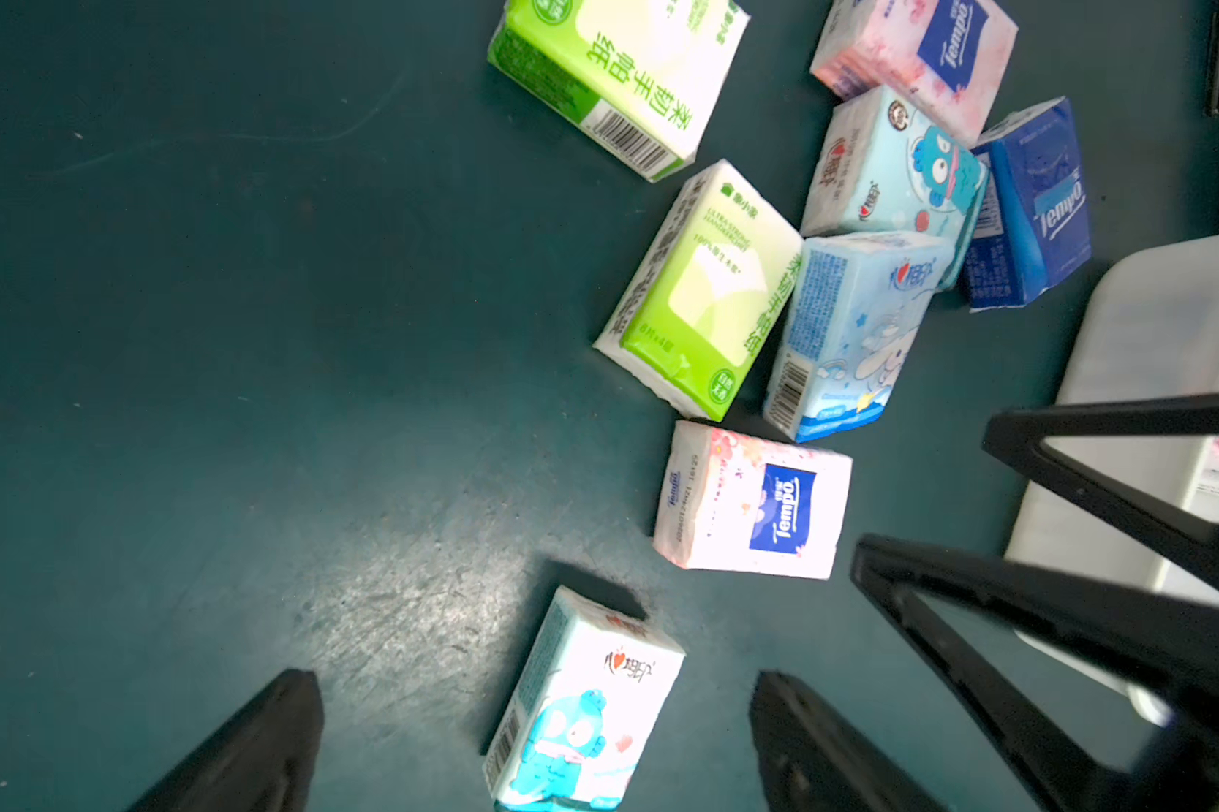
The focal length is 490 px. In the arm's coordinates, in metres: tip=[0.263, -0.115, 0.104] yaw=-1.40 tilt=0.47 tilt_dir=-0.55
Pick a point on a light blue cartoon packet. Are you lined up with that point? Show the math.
Light blue cartoon packet: at (601, 665)
Where the gripper would land: (460, 542)
Offset right in the picture ≈ 0.045 m
Offset up in the picture ≈ -0.039 m
Picture right, in the arm's axes = (cos(yaw), sin(yaw)) = (cos(-1.40), sin(-1.40)) = (0.170, -0.985)
Picture up, in the arm's axes = (-sin(yaw), cos(yaw)) = (0.985, 0.170)
Move = offset right · picture right + offset up · picture up = 0.045 · (0.170, -0.985) + (-0.039) · (0.985, 0.170) = (-0.031, -0.051) m
New position = tip + move = (0.263, -0.115) + (-0.031, -0.051) = (0.232, -0.166) m
Length of the move = √((-0.031)² + (-0.051)²) = 0.060 m
Lined up (within 0.02 m)? 0.060 ≥ 0.02, so no
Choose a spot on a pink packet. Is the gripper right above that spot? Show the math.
Pink packet: at (933, 47)
Where the gripper would land: (460, 542)
Offset right in the picture ≈ 0.178 m
Offset up in the picture ≈ 0.173 m
Picture right, in the arm's axes = (cos(yaw), sin(yaw)) = (cos(-1.40), sin(-1.40)) = (0.170, -0.985)
Picture up, in the arm's axes = (-sin(yaw), cos(yaw)) = (0.985, 0.170)
Move = offset right · picture right + offset up · picture up = 0.178 · (0.170, -0.985) + 0.173 · (0.985, 0.170) = (0.201, -0.146) m
New position = tip + move = (0.263, -0.115) + (0.201, -0.146) = (0.464, -0.261) m
Length of the move = √(0.201² + (-0.146)²) = 0.248 m
Lined up (within 0.02 m)? 0.248 ≥ 0.02, so no
